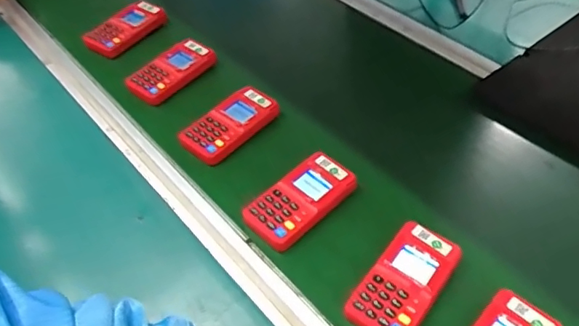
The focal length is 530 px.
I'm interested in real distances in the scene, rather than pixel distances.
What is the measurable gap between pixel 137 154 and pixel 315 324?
0.30 meters

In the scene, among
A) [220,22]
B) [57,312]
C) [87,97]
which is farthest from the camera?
[220,22]

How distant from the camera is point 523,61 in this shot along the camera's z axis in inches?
27.92

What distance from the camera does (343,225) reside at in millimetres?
561

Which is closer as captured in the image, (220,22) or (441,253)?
(441,253)

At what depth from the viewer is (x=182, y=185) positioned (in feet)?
1.94

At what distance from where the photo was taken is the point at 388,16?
2.649ft

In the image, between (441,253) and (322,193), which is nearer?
(441,253)

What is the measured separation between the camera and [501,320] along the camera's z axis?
1.510 feet

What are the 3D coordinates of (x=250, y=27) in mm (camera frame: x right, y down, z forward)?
(-92, -320, 1241)

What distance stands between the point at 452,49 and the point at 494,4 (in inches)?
4.91

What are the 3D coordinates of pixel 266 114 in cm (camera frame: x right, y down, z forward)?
(-2.8, -6.0, 65.3)

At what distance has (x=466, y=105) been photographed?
685 millimetres

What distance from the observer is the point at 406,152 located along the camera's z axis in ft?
2.27

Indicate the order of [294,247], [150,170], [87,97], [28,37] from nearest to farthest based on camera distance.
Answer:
[294,247] < [150,170] < [87,97] < [28,37]

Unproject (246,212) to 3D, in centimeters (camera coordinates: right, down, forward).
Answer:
(-4.5, 5.2, 55.2)

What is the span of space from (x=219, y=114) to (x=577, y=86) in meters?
0.46

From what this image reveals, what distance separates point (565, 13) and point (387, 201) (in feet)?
1.48

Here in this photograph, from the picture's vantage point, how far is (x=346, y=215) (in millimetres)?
569

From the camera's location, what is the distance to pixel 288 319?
0.49 m

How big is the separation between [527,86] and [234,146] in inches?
15.01

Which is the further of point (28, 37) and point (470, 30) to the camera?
point (28, 37)

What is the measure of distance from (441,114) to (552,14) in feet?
0.87
